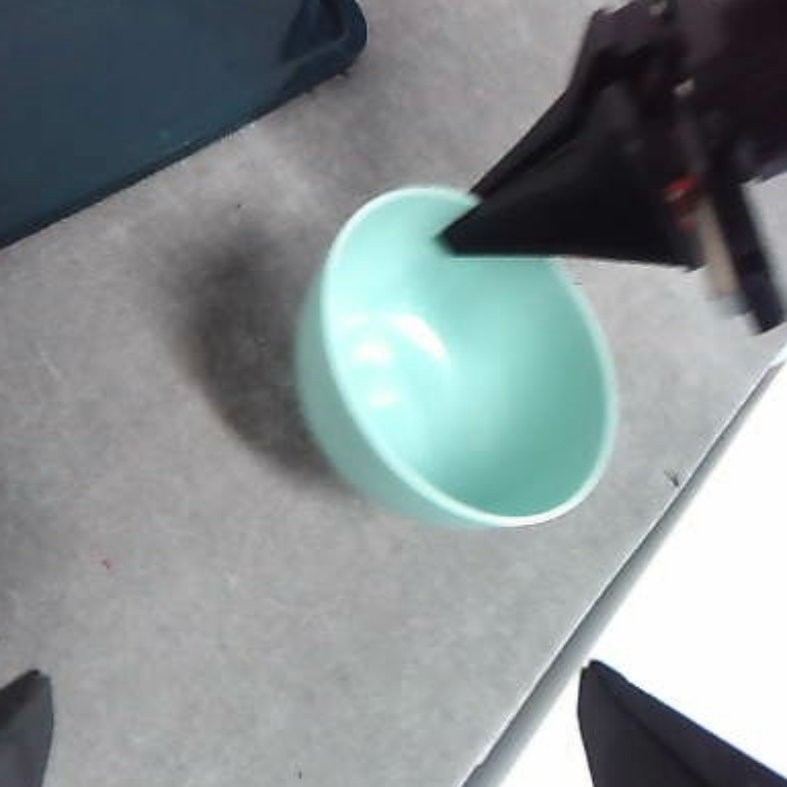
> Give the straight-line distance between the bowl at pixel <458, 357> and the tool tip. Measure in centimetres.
About 26.4 cm straight-line.
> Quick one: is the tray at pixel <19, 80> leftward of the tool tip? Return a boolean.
true
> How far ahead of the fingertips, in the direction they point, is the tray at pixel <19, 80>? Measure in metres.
0.277 m.
